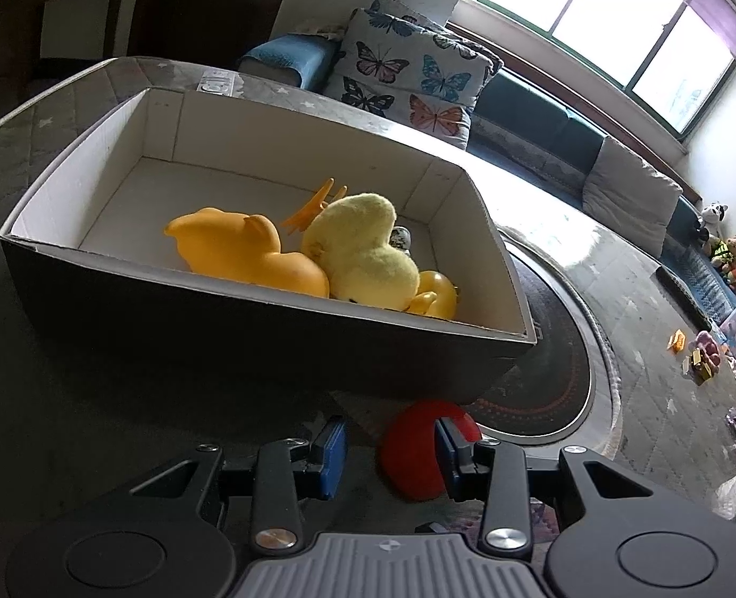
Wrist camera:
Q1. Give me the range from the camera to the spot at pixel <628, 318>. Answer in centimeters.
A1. About 42.4 cm

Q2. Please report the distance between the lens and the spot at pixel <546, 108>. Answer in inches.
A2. About 63.8 in

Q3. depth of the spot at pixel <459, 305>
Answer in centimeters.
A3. About 27.9 cm

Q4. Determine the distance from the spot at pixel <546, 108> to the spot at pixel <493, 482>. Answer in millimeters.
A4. About 2004 mm

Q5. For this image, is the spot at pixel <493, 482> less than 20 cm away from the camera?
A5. Yes

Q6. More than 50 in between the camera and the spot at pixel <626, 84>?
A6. Yes

